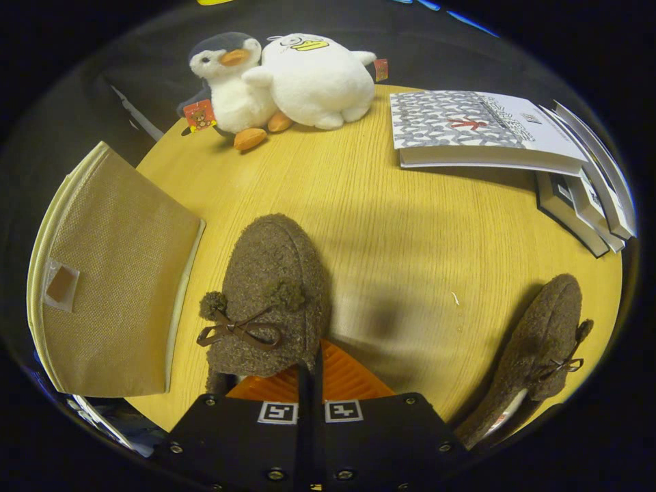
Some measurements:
Question: Work out how far pixel [402, 357] is from the counter at [386, 225]. Use cm.
Answer: 13.9

Question: Distance from camera to pixel [372, 400]: does it exceed 4 cm? (yes/no)
Answer: Yes.

Question: Say whether pixel [380, 348] sits closer to the lens than the counter at [386, 225] does. (yes/no)
Answer: Yes.

Question: does pixel [394, 188] sit further than 10 cm away from the lens
(yes/no)
Answer: Yes.

